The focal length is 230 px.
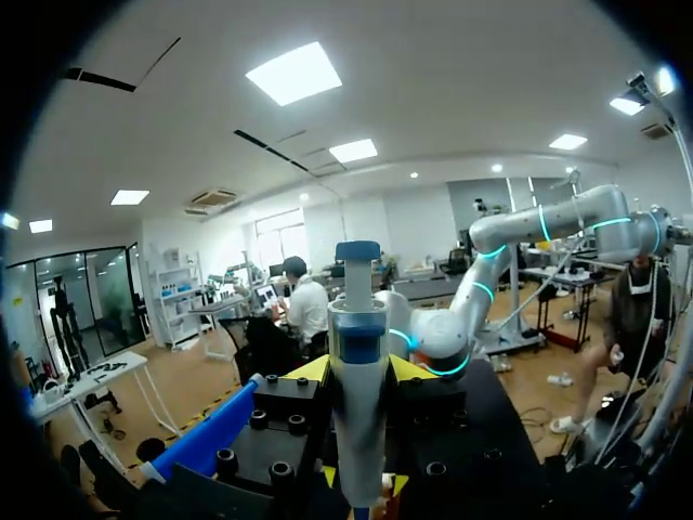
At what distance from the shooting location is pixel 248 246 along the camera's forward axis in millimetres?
5698

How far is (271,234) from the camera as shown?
18.288 feet

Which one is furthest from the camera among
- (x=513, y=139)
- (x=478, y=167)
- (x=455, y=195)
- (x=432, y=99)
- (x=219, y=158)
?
(x=455, y=195)

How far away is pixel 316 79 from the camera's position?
1306mm

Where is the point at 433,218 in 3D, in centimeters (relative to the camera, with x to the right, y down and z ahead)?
(177.3, -122.9, 506.0)

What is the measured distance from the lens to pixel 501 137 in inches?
99.71

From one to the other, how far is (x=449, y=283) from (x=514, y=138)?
2.67 m

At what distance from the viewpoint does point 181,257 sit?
12.501 ft

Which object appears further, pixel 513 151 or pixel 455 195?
pixel 455 195

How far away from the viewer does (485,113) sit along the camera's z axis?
193.3cm

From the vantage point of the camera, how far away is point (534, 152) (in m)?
2.92

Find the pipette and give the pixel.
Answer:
(357,314)

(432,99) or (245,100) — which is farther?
(432,99)

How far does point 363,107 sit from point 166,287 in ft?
14.57

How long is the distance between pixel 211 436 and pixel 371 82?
2.29 m

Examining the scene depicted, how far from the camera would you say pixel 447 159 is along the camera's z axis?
338.6 cm

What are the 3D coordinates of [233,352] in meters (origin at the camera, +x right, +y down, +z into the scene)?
(-1.816, 1.193, 2.869)

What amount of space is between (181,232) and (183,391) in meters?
3.62
